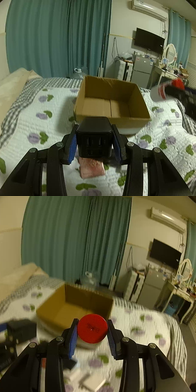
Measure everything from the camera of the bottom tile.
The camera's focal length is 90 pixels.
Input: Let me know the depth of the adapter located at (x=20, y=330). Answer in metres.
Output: From the lens, the adapter located at (x=20, y=330) is about 0.114 m away.
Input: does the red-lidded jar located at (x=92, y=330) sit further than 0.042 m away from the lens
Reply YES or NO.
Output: YES.
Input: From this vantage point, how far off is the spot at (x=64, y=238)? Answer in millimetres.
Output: Relative to the camera, the spot at (x=64, y=238) sits at a depth of 1296 mm.
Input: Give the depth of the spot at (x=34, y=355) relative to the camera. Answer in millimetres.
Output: The estimated depth of the spot at (x=34, y=355) from the camera is 45 mm.
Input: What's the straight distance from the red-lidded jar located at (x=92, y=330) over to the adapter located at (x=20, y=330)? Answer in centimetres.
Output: In the real scene, the red-lidded jar located at (x=92, y=330) and the adapter located at (x=20, y=330) are separated by 13.7 cm, point to point.
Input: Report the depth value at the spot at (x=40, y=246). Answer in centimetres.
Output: In this image, the depth of the spot at (x=40, y=246) is roughly 96.7 cm.
